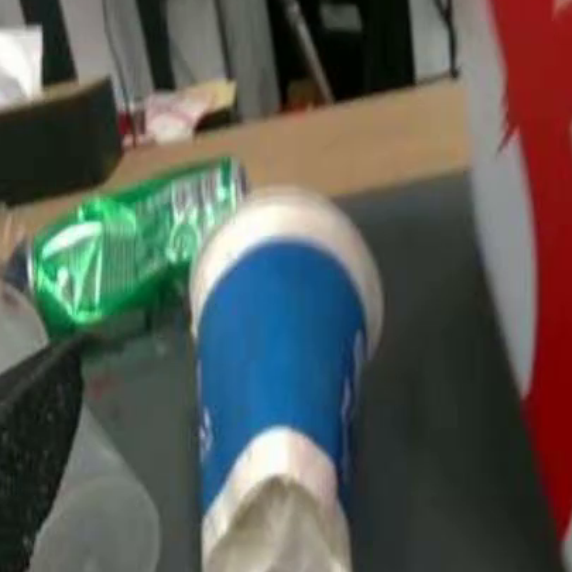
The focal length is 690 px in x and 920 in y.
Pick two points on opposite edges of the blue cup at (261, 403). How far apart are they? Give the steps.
Actual span: about 6.5 cm
Opposite edges: (198, 403), (355, 403)
Span in the image = 355 - 198 = 157 px
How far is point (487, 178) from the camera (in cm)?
28.2
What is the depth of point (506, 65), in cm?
22.7
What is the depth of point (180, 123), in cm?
127.7
